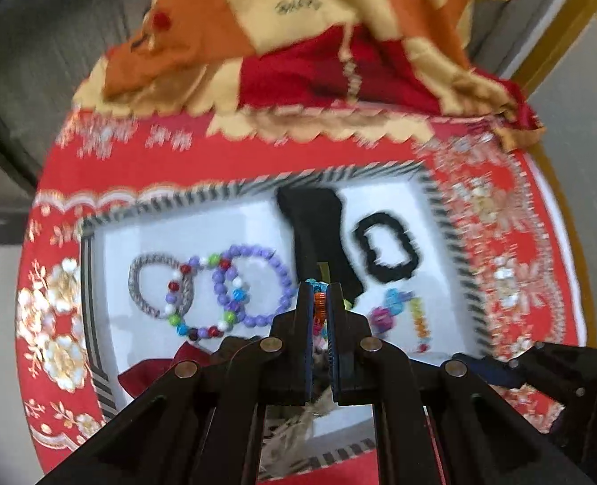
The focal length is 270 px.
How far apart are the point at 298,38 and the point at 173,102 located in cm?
17.5

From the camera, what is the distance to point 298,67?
10.77 inches

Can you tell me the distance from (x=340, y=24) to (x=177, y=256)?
1.097ft

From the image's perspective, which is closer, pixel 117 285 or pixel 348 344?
pixel 348 344

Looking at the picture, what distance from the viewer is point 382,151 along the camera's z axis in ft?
0.948

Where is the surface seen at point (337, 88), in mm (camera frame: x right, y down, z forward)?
(45, -183, 287)

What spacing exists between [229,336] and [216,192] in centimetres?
11.2

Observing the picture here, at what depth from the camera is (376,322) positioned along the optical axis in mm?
219

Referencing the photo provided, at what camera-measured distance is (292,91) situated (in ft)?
0.920

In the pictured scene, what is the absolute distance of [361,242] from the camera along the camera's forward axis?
23.6cm

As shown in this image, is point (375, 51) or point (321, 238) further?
point (375, 51)

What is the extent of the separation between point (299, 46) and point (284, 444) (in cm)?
40.9

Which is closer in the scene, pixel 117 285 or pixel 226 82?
pixel 117 285

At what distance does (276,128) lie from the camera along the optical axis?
27.6 centimetres

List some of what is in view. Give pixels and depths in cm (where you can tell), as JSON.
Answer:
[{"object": "black scrunchie", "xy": [386, 255], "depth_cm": 24.4}, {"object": "grey bracelet", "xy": [155, 283]}]

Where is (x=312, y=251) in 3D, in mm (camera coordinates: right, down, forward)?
(11, 7, 201)

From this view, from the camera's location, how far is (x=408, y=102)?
0.309 m

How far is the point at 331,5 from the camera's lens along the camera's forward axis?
258mm
